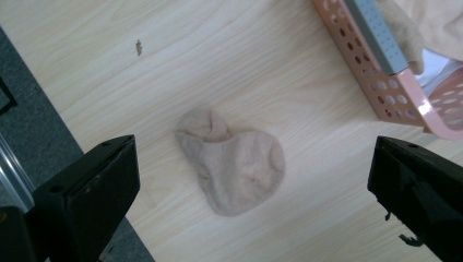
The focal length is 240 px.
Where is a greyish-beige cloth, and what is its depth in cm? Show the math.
Location: (237, 161)
Opposite edges: (213, 111), (258, 203)
Span in pixels = √((258 - 213)² + (203 - 111)²) = 102 px
Physical span ≈ 11.2 cm
Depth = focal length · physical span / span in pixels = 240 · 11.2 / 102 = 26.4 cm
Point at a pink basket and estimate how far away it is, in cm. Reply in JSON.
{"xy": [407, 96], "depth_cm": 17.1}
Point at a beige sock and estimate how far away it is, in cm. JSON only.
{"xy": [404, 28], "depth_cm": 19.5}
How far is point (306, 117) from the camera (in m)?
0.25
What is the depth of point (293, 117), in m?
0.25
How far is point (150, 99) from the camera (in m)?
0.25
